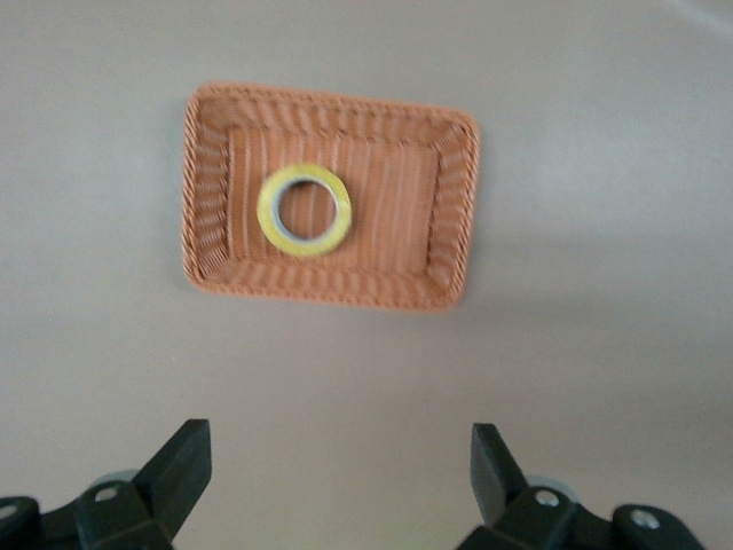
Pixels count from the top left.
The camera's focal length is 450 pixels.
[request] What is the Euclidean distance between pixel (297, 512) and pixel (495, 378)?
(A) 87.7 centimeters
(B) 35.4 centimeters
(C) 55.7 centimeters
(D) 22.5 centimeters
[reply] B
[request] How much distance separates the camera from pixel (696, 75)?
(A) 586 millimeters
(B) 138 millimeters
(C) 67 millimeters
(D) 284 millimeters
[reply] A
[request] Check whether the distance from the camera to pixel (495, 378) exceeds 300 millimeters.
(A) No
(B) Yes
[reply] B
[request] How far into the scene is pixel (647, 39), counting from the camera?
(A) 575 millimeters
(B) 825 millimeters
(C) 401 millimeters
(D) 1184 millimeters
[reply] A
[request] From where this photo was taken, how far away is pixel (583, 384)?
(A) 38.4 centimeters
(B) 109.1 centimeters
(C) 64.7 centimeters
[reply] C
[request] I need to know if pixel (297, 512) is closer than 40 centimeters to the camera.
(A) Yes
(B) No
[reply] B
